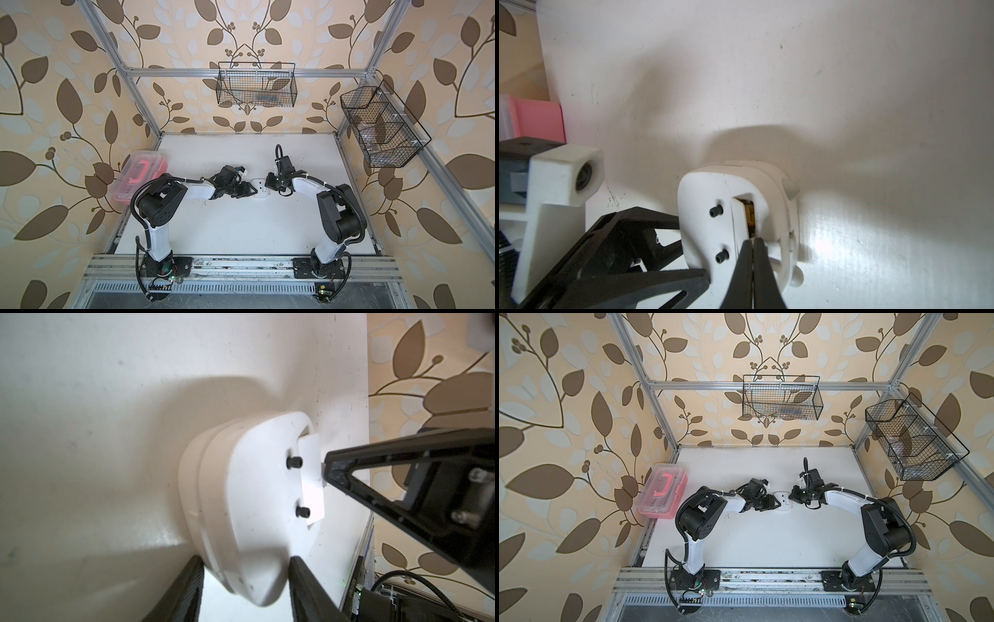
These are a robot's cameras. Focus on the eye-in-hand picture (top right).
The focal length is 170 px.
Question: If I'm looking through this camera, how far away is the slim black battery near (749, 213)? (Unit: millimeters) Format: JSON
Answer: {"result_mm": 108}

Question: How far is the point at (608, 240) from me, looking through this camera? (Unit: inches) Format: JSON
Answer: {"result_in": 5.8}

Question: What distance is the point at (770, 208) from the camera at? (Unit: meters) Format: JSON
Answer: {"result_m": 0.101}

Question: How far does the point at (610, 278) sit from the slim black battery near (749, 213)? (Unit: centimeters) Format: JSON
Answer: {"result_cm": 10.1}

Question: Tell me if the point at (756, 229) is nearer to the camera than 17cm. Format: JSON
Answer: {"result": true}

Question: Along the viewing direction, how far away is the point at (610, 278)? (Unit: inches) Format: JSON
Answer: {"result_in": 4.5}

